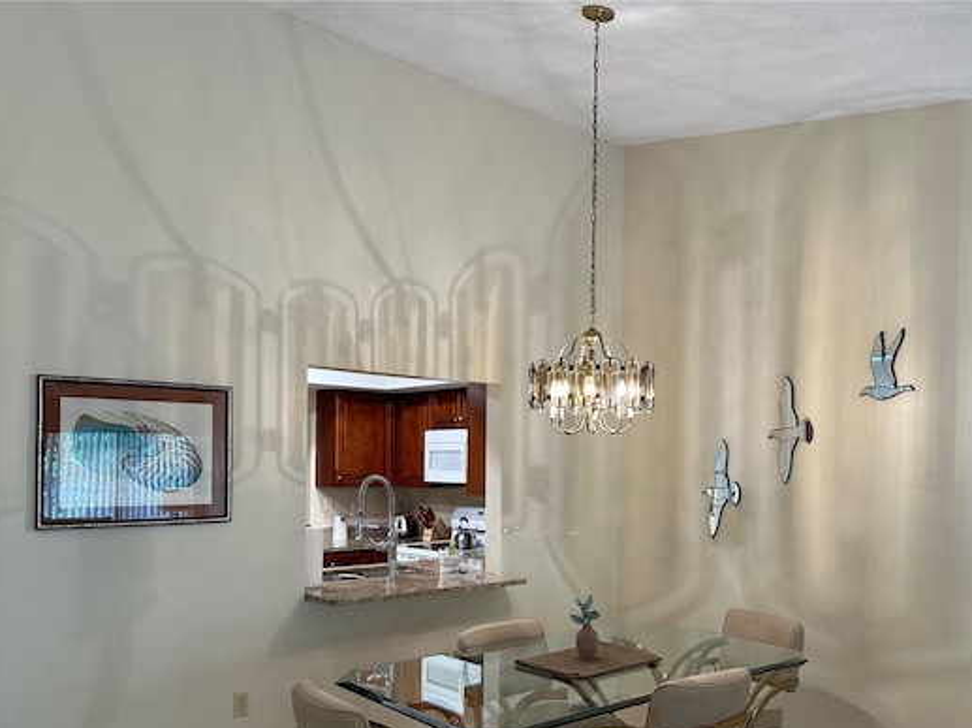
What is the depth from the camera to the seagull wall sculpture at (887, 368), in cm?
430.1
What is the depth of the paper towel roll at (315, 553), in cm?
407.8
